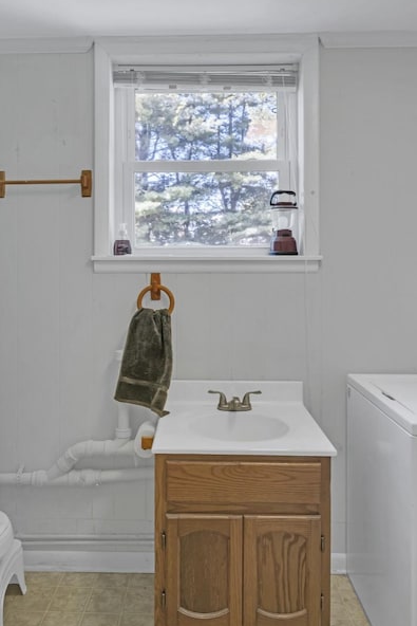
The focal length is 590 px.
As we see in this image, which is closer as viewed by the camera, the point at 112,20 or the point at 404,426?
the point at 404,426

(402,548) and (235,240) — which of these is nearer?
(402,548)

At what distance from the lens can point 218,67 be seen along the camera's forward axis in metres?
2.55

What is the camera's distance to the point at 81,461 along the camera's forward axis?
8.51 ft

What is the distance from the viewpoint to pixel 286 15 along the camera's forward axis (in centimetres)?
224

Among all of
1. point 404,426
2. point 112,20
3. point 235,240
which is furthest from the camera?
point 235,240

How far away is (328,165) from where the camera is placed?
8.21 feet

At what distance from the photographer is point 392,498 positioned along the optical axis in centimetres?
199

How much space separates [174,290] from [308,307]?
584 mm

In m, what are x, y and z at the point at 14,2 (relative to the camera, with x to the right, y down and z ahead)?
(-0.72, -1.15, 2.05)

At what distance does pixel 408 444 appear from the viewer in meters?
1.83

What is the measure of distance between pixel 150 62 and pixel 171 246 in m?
0.83

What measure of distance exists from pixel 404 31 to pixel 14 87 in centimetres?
169

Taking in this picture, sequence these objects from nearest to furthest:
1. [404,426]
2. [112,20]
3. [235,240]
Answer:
[404,426] < [112,20] < [235,240]

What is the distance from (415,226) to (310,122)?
0.63 m

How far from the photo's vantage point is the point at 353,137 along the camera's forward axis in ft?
8.18

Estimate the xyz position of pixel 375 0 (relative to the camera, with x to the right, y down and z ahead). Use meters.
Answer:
(0.62, -1.16, 2.11)

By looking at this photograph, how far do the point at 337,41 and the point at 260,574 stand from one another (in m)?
2.09

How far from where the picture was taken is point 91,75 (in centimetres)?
246

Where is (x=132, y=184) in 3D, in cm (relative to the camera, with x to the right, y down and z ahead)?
(-35, -59, 264)

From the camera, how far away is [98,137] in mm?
2459

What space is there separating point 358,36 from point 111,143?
1.15 metres

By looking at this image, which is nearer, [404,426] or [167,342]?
[404,426]
